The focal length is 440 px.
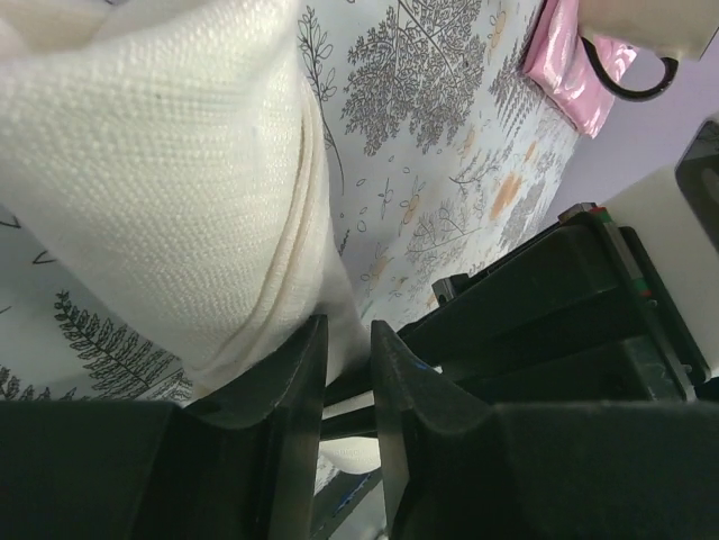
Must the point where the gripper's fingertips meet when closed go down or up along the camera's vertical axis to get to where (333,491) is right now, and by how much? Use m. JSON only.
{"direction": "down", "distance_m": 0.163}

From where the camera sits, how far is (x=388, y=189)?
0.629ft

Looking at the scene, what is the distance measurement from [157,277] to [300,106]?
47 mm

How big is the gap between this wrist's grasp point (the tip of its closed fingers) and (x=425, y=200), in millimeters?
110

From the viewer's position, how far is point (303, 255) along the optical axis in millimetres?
113

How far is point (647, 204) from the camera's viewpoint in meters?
0.129

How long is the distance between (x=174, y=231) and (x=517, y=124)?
0.303 metres

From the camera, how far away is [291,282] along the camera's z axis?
0.113m

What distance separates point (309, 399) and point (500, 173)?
11.65 inches

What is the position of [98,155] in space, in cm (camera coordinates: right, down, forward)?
(-3.5, -1.7, 6.1)

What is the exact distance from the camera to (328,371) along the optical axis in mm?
158

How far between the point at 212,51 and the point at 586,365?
4.81 inches

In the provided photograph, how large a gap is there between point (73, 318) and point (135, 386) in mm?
32

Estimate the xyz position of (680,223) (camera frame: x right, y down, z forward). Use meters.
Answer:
(0.093, -0.014, 0.123)

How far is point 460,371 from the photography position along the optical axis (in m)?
0.158

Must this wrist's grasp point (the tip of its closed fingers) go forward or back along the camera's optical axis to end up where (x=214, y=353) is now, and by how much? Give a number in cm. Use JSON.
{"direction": "back", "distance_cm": 4.1}

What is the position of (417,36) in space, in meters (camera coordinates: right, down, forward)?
(0.024, -0.084, 0.154)

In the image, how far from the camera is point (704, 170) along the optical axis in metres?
0.114

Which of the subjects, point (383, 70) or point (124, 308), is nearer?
point (124, 308)

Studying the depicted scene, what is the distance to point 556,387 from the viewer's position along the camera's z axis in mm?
131

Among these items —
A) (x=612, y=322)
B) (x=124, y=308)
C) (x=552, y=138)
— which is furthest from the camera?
(x=552, y=138)

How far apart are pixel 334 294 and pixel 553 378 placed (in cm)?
7.1

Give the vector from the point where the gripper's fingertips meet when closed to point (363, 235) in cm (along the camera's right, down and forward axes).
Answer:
(0.7, -3.5, 4.3)

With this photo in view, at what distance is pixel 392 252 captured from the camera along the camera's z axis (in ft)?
0.754

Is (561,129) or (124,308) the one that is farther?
(561,129)

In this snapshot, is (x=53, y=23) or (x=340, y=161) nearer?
(x=53, y=23)

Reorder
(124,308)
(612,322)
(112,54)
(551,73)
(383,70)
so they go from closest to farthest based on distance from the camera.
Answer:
1. (112,54)
2. (124,308)
3. (612,322)
4. (383,70)
5. (551,73)
